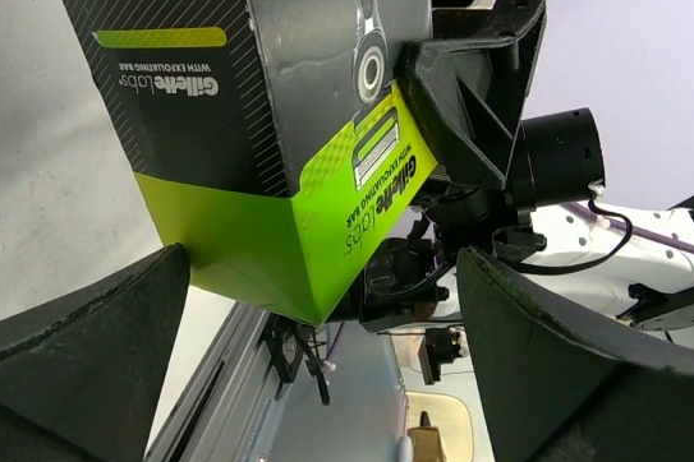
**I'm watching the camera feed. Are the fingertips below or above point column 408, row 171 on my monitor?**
below

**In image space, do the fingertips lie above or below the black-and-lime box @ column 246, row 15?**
below

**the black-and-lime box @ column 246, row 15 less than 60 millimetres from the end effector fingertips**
no

